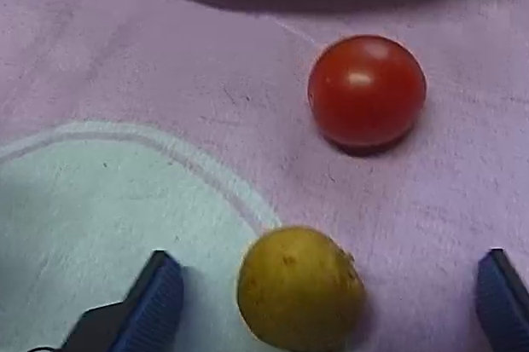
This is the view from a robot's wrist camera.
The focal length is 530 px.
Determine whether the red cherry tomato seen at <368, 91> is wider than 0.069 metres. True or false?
False
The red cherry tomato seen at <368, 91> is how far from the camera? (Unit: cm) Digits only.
13.0
